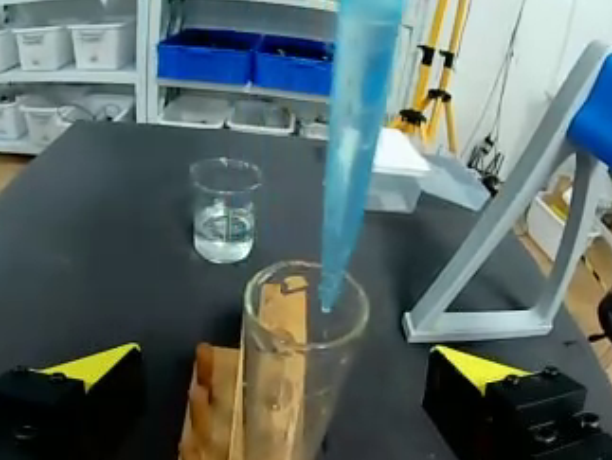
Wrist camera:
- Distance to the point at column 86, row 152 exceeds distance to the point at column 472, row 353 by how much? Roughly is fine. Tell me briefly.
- Roughly 185 millimetres farther from the camera.
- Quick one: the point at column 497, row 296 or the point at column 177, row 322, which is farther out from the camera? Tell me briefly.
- The more distant is the point at column 497, row 296.
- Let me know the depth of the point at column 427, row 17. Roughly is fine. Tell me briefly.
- Looks like 1532 millimetres.
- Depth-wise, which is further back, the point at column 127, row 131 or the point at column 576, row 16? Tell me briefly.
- That would be the point at column 576, row 16.
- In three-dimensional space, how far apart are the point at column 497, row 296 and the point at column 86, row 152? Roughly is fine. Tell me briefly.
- ~570 millimetres
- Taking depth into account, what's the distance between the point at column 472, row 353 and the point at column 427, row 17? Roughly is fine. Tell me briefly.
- Just about 1641 millimetres.
